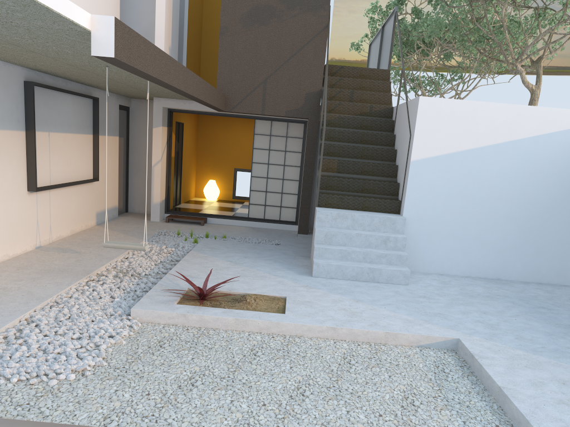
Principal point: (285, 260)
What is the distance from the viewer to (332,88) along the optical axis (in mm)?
8167

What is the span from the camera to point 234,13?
7933 millimetres

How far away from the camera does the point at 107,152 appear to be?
8.42 meters

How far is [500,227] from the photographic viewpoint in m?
6.46

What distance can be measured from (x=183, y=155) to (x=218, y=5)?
3.65m

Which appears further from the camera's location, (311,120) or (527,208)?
(311,120)

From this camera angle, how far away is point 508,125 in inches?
243

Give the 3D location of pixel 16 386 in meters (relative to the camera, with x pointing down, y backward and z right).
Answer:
(0.80, -3.09, -1.69)

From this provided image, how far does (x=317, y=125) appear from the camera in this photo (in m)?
8.29

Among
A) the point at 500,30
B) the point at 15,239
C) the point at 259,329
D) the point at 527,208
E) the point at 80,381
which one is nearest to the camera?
the point at 80,381

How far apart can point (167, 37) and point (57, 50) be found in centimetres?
483

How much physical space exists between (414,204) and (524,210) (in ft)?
4.68

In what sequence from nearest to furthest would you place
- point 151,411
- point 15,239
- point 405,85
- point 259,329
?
point 151,411 < point 259,329 < point 15,239 < point 405,85

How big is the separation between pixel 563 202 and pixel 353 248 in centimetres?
282

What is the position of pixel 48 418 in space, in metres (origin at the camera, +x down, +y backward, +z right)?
(0.90, -2.78, -1.34)

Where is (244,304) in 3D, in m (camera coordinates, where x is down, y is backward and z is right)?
(0.43, -4.66, -0.39)

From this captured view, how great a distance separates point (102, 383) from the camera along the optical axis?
3.21 m

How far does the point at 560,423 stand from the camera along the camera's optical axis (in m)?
2.99

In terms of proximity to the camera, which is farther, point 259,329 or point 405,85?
point 405,85

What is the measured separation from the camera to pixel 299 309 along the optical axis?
184 inches

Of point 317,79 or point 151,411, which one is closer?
point 151,411

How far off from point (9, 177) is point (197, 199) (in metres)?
6.32

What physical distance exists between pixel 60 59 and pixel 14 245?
91.4 inches
